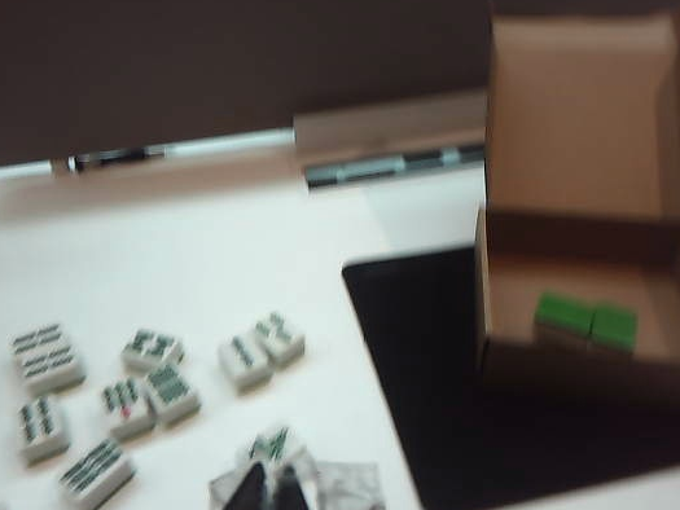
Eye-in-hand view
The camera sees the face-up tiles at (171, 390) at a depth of 0.48 metres.
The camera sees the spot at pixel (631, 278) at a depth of 0.60 metres.
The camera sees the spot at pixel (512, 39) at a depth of 0.66 metres.
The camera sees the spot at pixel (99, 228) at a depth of 0.70 metres.
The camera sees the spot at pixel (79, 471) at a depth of 0.42 metres.
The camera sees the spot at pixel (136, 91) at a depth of 0.76 metres.
